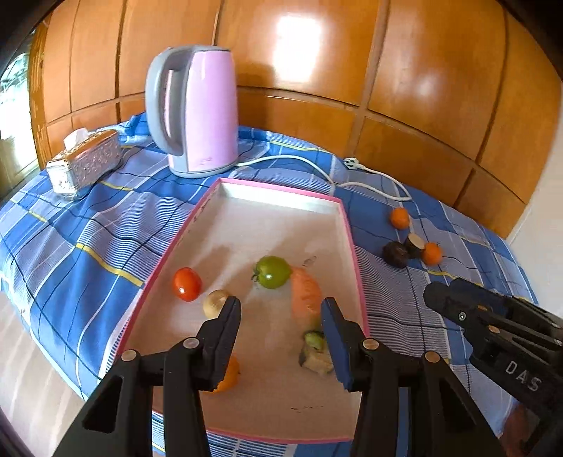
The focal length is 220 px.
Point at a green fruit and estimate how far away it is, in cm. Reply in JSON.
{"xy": [272, 270], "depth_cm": 19.2}
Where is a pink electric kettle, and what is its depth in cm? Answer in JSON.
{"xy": [190, 88], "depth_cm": 24.3}
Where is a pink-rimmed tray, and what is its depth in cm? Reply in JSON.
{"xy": [241, 221], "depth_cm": 27.8}
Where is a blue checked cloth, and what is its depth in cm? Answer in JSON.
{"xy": [137, 213], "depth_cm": 26.1}
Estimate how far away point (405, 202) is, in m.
0.41
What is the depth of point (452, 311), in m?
0.09
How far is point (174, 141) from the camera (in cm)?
29.2
